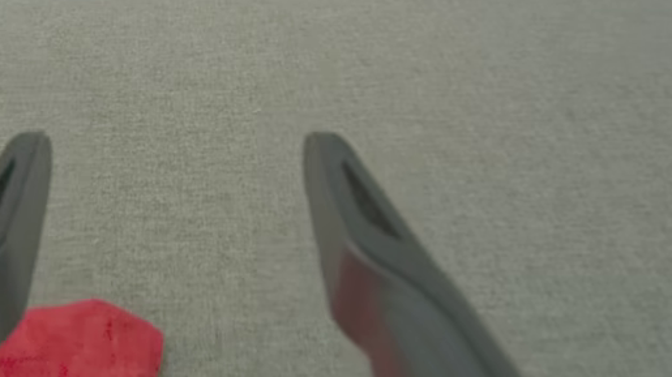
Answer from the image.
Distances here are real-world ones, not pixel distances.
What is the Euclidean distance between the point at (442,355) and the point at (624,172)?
233 millimetres
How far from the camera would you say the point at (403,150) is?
280 millimetres
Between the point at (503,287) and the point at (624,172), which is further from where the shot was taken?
the point at (624,172)
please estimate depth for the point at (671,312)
246 millimetres
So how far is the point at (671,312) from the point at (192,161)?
174 millimetres
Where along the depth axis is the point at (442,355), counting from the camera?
77 millimetres
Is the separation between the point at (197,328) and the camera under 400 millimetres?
yep
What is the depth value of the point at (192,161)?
263 millimetres
